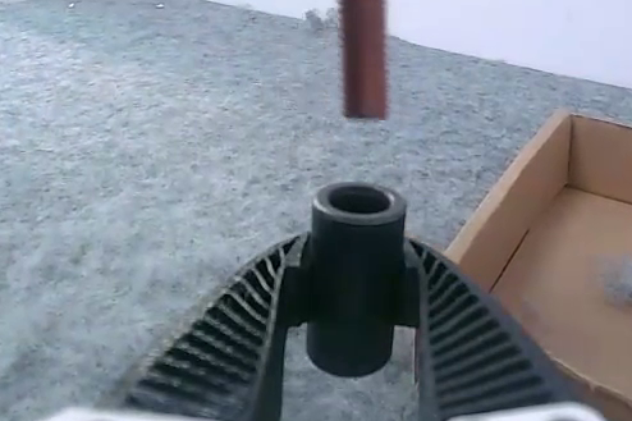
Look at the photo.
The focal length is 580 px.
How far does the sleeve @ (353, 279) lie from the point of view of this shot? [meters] Depth: 0.114 m.
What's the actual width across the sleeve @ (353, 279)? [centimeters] Just about 1.9 cm.
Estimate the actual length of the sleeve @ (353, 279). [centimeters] I make the sleeve @ (353, 279) about 4.0 cm.
